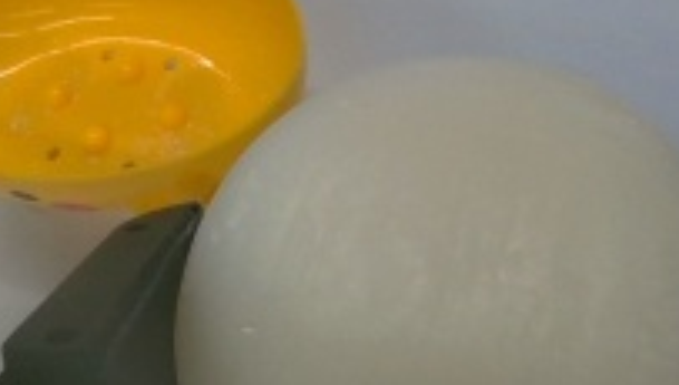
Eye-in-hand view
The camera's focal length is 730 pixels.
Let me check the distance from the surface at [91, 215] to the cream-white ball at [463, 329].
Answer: 16.6 centimetres
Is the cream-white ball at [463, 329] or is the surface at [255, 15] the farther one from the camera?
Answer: the surface at [255, 15]
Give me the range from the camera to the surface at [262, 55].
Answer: 17.6 centimetres
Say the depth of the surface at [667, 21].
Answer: 19.4 centimetres
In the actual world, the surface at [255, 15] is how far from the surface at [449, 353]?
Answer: 12.3 centimetres
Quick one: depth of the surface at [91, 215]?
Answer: 21.4 centimetres
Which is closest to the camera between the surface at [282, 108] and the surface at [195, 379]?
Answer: the surface at [195, 379]
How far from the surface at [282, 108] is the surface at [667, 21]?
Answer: 11.5 centimetres
